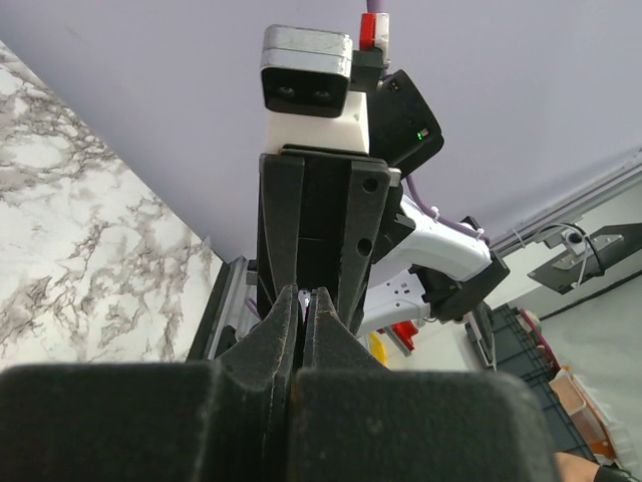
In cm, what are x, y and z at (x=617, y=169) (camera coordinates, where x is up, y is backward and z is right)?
(14.8, -75.0, 56.7)

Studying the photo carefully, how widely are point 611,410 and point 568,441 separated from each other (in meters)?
0.412

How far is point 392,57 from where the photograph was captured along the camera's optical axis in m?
0.650

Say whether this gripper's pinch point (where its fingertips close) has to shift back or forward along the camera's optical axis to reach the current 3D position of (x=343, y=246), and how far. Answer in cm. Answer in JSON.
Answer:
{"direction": "forward", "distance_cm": 5.8}

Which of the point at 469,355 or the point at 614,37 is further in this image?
the point at 469,355

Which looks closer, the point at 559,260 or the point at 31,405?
the point at 31,405

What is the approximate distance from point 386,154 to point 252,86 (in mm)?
473

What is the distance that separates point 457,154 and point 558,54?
220 millimetres

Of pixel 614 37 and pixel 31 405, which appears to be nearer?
pixel 31 405

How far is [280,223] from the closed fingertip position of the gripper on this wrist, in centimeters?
6.4

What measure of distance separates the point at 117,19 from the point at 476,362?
8.797 ft

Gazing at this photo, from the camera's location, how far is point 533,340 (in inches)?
94.85

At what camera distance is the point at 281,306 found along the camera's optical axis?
11.9 centimetres

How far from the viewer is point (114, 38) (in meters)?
0.631

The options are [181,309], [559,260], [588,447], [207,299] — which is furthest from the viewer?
[588,447]

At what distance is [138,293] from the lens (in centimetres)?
55.7

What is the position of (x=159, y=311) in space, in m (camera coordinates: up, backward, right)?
(-0.097, -0.575, -0.241)

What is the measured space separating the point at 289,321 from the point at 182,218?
747 millimetres

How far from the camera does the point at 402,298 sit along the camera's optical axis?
538 mm

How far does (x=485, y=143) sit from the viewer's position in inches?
28.56

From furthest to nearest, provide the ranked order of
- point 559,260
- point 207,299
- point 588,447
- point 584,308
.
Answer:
point 584,308, point 588,447, point 559,260, point 207,299

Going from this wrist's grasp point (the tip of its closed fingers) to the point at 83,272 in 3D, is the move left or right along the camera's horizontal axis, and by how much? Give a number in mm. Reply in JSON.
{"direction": "left", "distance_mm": 299}

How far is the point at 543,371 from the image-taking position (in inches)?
86.66

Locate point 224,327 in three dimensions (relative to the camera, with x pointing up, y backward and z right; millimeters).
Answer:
(-142, -679, -172)

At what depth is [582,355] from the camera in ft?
7.843

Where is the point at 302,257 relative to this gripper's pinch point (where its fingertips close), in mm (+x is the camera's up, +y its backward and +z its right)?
(12, -73, -6)

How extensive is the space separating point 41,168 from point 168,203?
9.84 inches
